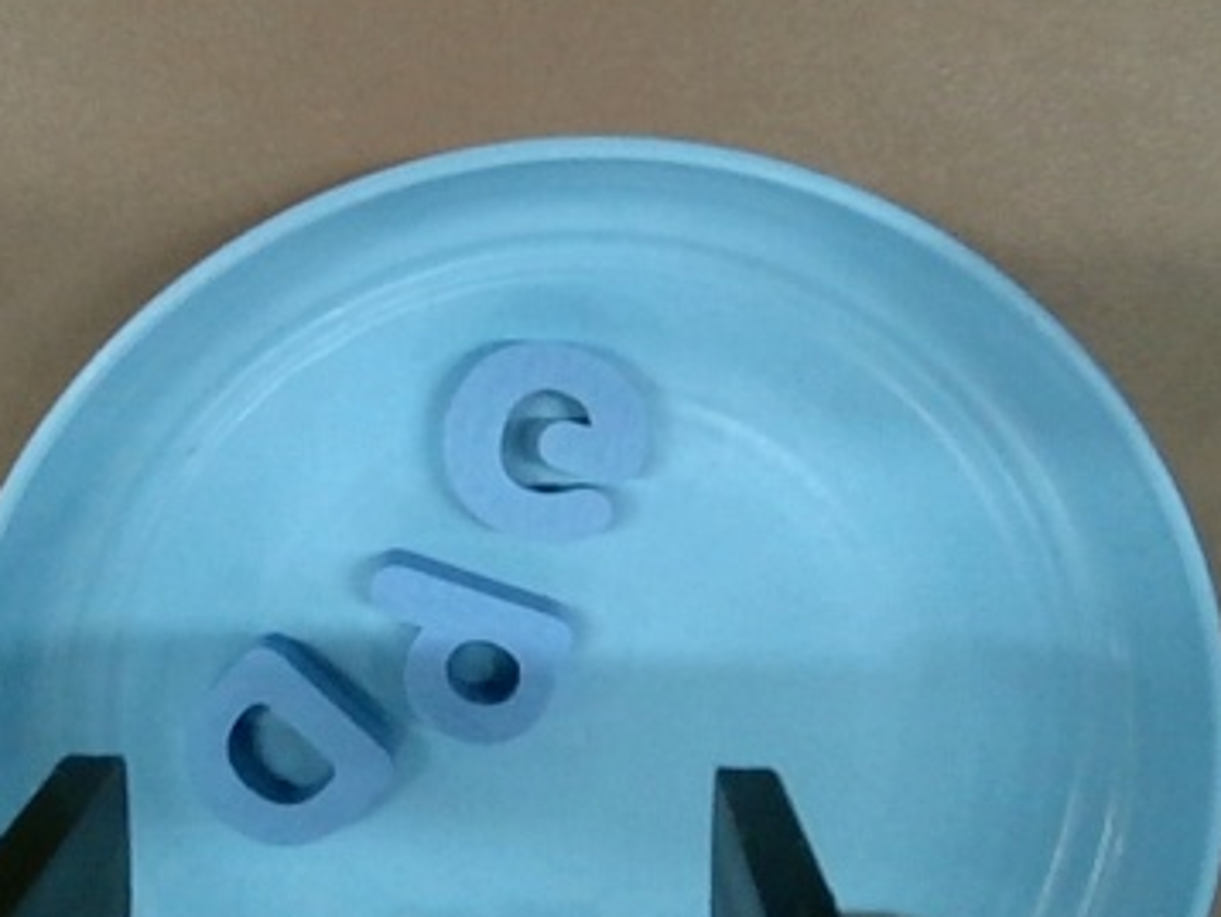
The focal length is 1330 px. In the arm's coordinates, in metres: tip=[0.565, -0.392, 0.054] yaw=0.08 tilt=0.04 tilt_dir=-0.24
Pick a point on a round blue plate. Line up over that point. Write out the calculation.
Round blue plate: pixel (1003, 511)
Where the gripper would land: (428, 704)
Gap right in the image ≈ 0.094 m
Gap up in the image ≈ 0.030 m
Image right, in the arm's axes = (cos(yaw), sin(yaw)) = (cos(0.08), sin(0.08)) = (0.997, 0.080)
Image up, in the arm's axes = (-sin(yaw), cos(yaw)) = (-0.080, 0.997)
Move = gap right × image right + gap up × image up = 0.094 × (0.997, 0.080) + 0.030 × (-0.080, 0.997) = (0.091, 0.037) m
Goal = tip + move = (0.565, -0.392) + (0.091, 0.037) = (0.656, -0.355) m
Distance to move = √(0.091² + 0.037²) = 0.098 m
Lined up to begin with (within 0.02 m)? 0.098 ≥ 0.02, so no
